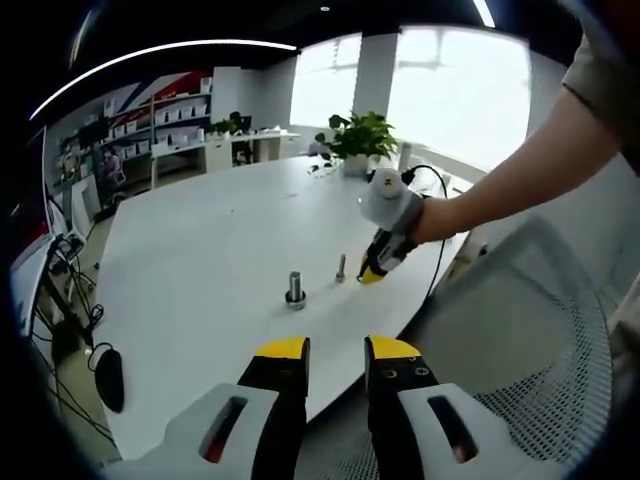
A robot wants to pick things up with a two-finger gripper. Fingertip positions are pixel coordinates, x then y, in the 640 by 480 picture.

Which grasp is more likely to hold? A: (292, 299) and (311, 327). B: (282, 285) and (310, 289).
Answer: B

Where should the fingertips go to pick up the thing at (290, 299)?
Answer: [[277, 291], [313, 290]]

